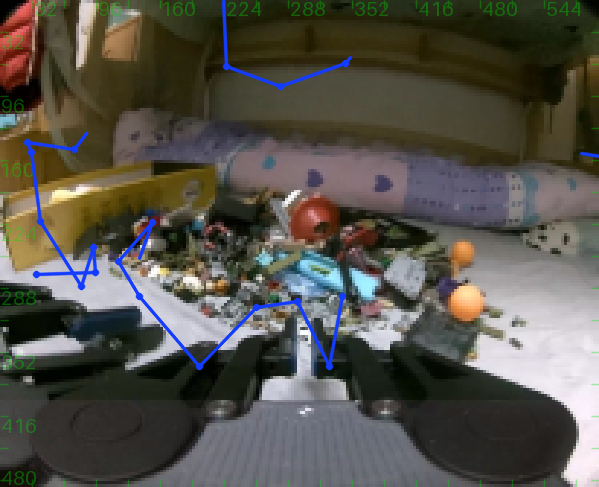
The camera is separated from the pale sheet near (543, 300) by 30.1 cm.
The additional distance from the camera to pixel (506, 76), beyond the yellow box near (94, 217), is 60.1 cm.
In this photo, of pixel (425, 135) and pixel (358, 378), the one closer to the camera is pixel (358, 378).
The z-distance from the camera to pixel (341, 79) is 129.9 cm.
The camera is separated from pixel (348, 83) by 130.2 cm.
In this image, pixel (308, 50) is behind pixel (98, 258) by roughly 86.1 cm.
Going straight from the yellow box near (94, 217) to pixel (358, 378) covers 52.8 cm.
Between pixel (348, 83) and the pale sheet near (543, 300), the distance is 143.0 cm.
